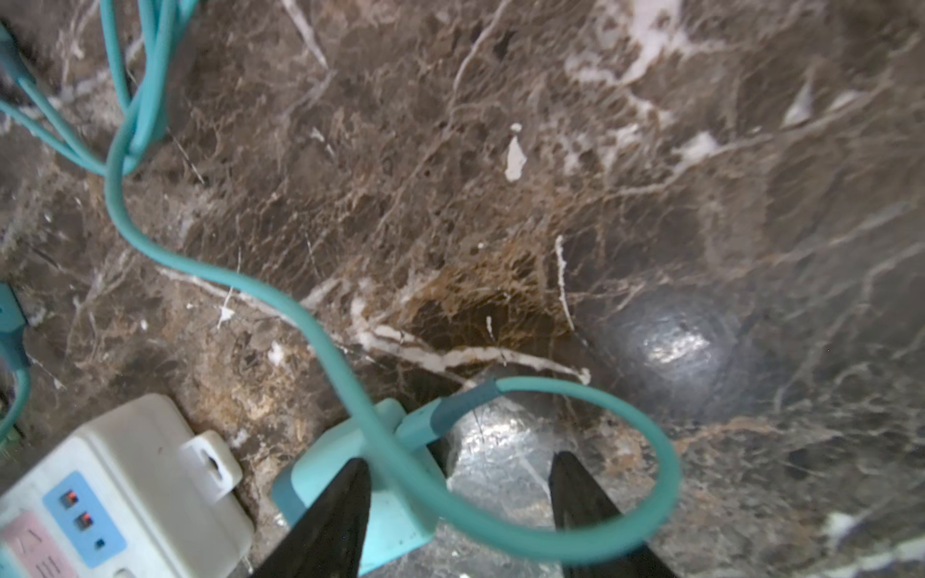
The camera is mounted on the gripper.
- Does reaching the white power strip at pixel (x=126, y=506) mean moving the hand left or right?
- left
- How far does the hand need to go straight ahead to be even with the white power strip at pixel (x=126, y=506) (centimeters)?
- 1 cm
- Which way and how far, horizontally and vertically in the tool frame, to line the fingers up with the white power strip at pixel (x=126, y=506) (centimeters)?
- 12 cm left and 3 cm down
